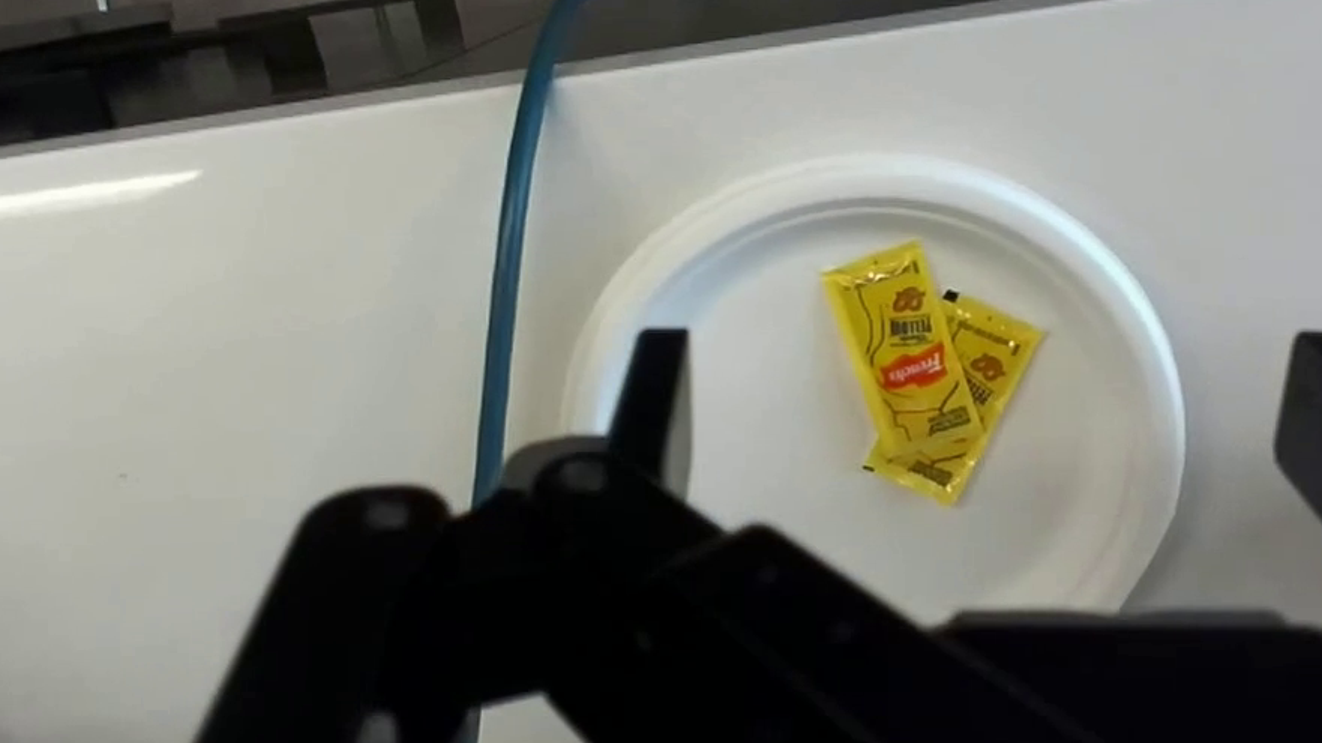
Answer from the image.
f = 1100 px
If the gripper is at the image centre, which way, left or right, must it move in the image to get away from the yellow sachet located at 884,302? left
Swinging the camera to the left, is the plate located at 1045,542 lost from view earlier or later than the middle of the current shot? earlier
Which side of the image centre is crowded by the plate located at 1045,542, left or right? right
